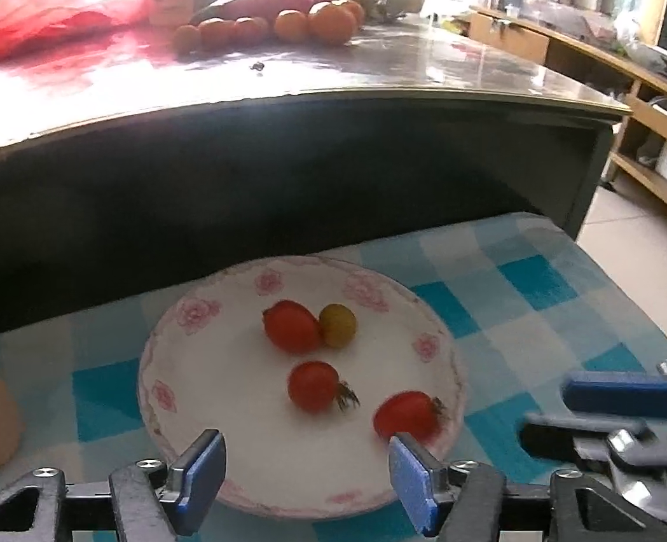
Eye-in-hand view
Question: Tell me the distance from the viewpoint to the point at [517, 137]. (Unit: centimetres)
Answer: around 36.1 centimetres

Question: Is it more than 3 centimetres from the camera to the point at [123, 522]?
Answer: yes

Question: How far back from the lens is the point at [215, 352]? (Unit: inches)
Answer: around 10.6 inches

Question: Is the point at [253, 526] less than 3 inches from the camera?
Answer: no

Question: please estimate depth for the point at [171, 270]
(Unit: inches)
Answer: around 12.1 inches

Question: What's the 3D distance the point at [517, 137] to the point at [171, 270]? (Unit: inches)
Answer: around 11.3 inches

